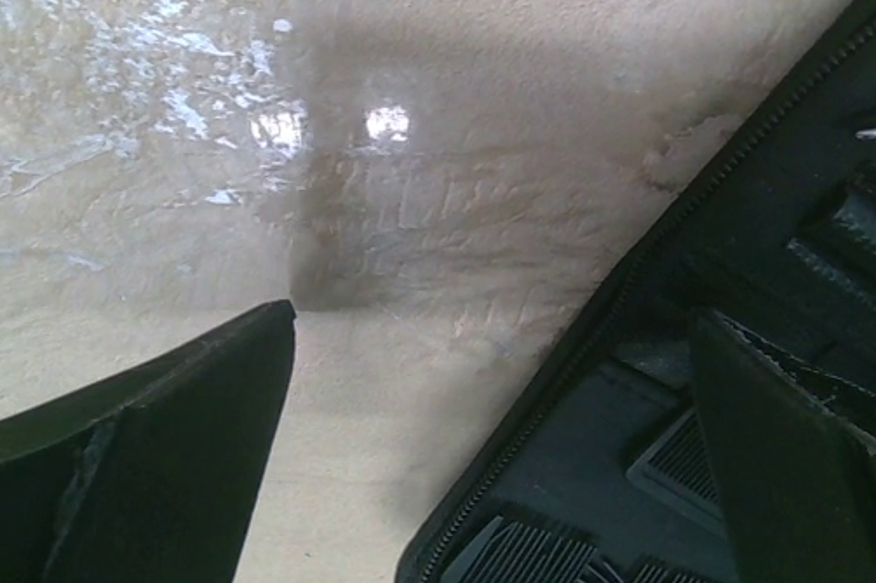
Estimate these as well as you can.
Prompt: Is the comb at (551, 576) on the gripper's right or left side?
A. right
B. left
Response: A

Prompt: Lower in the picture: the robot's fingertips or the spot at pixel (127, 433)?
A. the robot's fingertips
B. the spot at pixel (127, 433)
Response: B

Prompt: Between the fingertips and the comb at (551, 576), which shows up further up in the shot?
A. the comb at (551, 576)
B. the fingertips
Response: B

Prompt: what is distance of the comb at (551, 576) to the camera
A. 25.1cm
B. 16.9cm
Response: B

